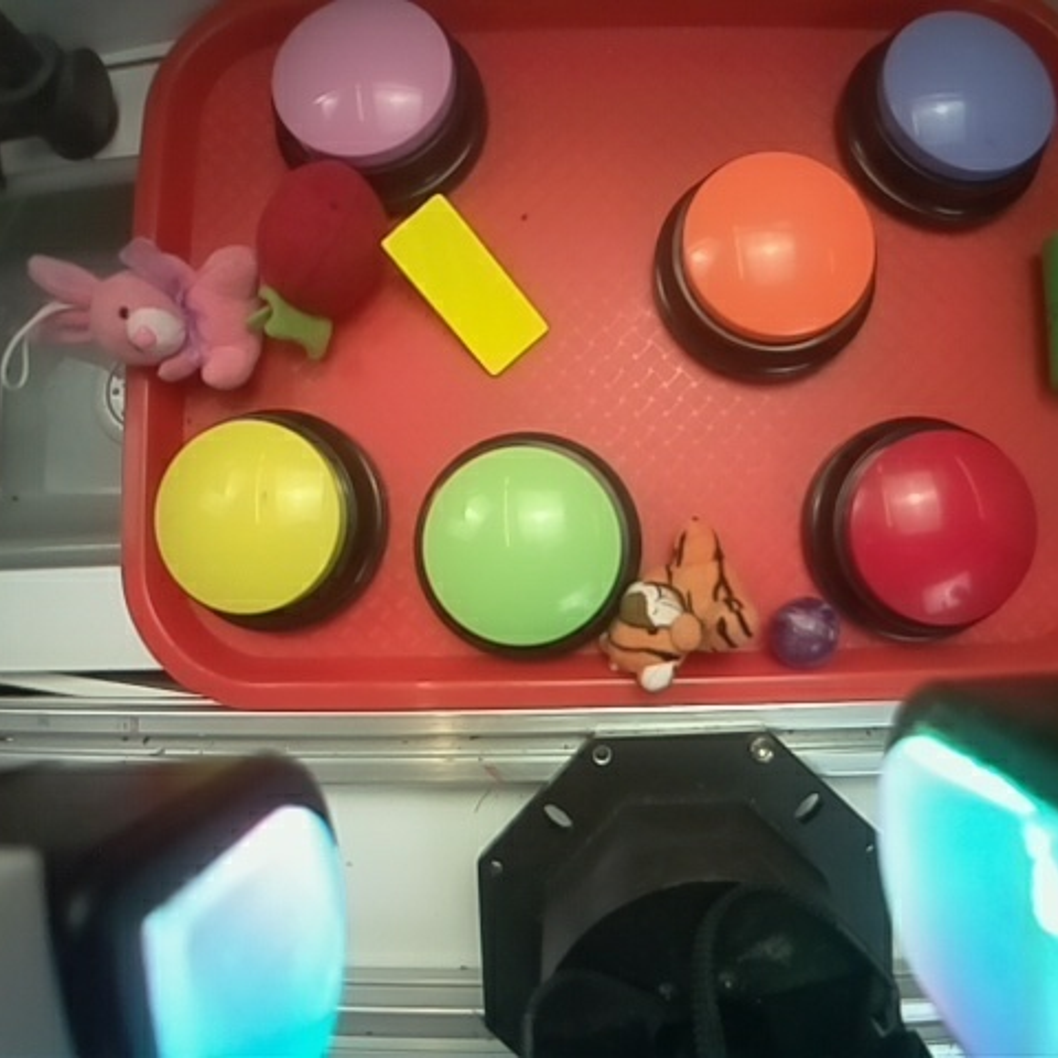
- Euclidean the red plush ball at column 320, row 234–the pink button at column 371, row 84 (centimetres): 6.2
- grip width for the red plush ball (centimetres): 4.5
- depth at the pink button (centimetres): 26.1
